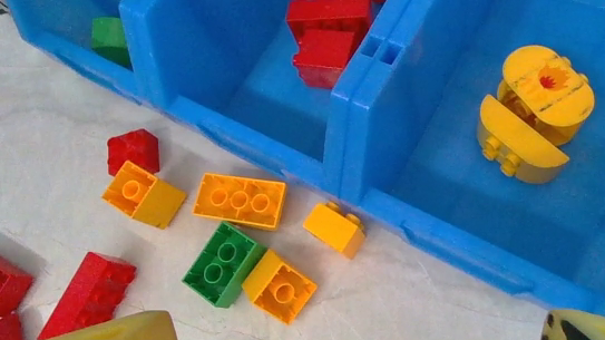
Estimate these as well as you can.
Which is the far one, the orange brick at (279, 287) or the tray? Answer: orange brick
How far into the scene is the green brick at (223, 262), counting from the camera in inches? Answer: 11.7
Would you say the green brick at (223, 262) is wider than 0.89 inches? Answer: Yes.
